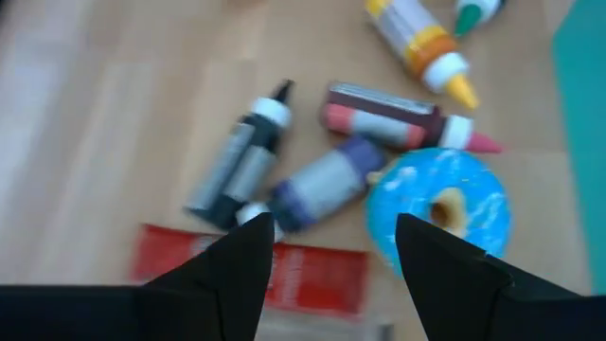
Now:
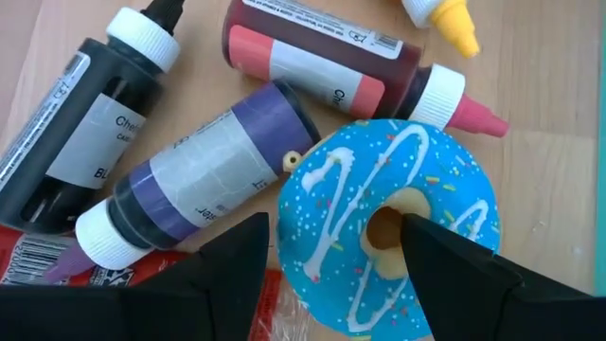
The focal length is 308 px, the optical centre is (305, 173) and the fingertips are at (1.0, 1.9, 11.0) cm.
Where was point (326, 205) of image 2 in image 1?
[401, 200]
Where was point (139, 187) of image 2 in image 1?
[285, 193]
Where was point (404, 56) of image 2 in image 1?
[434, 112]
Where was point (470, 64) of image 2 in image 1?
[473, 112]
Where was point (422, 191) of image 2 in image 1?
[459, 188]
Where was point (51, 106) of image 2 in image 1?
[232, 154]
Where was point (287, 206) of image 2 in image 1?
[376, 203]
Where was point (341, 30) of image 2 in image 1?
[393, 101]
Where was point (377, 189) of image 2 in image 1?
[432, 188]
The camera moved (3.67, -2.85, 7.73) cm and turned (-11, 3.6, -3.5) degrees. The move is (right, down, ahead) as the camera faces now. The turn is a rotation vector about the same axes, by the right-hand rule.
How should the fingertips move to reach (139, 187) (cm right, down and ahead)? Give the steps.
Match in image 1: (285, 193)
Lens distortion: small
With the camera's turn undone = (285, 193) rotated by (11, -3.6, 3.5) degrees = (266, 132)
Parallax in x = 266 - 139 = 127 px
Pixels from centre = 266 - 305 = -39 px
Depth = (focal length · move right - pixels from centre · move ahead) / parallax = (308 · 3.67 - (-39) · 7.73) / 127 = (1130.36 - (-301.47)) / 127 = 1431.83 / 127 = 11.3 cm
Right of the camera = (x - centre x) · depth / focal length = (139 - 305) · 11.3 / 308 = -6.1 cm
Down from the camera = (y - centre y) · depth / focal length = (187 - 173) · 11.3 / 308 = 0.5 cm
Offset = (right, down, depth) - fingertips = (-6.1, 0.5, 11.3) - (1.0, 1.9, 11.0) = (-7.1, -1.4, 0.3) cm
If I closed now, would that point be between the fingertips? no
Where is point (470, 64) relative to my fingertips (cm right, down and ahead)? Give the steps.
Match in image 1: (473, 112)
Lens distortion: small
With the camera's turn undone = (473, 112) rotated by (11, -3.6, 3.5) degrees = (462, 61)
Parallax in x = 462 - 470 = -8 px, too small to triangulate
Depth by eye ≈ 15.3 cm
Right of the camera = (x - centre x) · depth / focal length = (470 - 305) · 15.3 / 308 = 8.2 cm
Down from the camera = (y - centre y) · depth / focal length = (64 - 173) · 15.3 / 308 = -5.4 cm
Offset = (right, down, depth) - fingertips = (8.2, -5.4, 15.3) - (1.0, 1.9, 11.0) = (7.2, -7.3, 4.3) cm
If I closed now, would that point be between the fingertips? no
